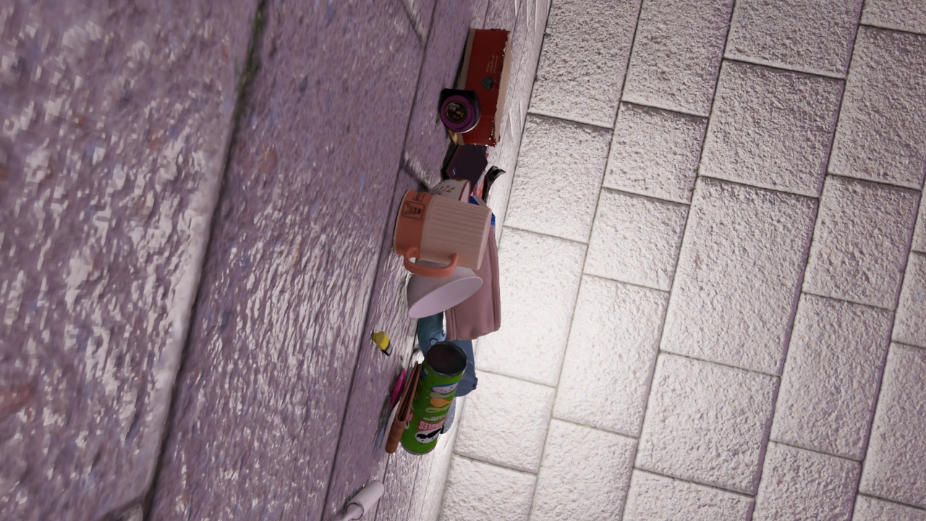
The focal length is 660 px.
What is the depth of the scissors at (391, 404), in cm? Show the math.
Opposite edges: (405, 367), (374, 447)
Real size across the line of sight ~ 13.1 cm
Size in pixels = sqrt((405 - 374)**2 + (447 - 367)**2) = 86 px
Distance = focal length * real size / size in pixels = 660 * 13.1 / 86 = 100.5 cm
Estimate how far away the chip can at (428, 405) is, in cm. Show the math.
Opposite edges: (451, 342), (412, 454)
Real size across the line of sight ~ 19.8 cm
Size in pixels = sqrt((451 - 412)**2 + (454 - 342)**2) = 119 px
Distance = focal length * real size / size in pixels = 660 * 19.8 / 119 = 109.8 cm
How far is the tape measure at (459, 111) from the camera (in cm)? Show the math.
Opposite edges: (459, 89), (459, 133)
Real size across the line of sight ~ 6.0 cm
Size in pixels = 133 - 89 = 44 px
Distance = focal length * real size / size in pixels = 660 * 6.0 / 44 = 90.0 cm
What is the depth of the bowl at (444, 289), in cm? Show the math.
Opposite edges: (406, 297), (482, 283)
Real size across the line of sight ~ 11.1 cm
Size in pixels = sqrt((482 - 406)**2 + (297 - 283)**2) = 77 px
Distance = focal length * real size / size in pixels = 660 * 11.1 / 77 = 95.1 cm
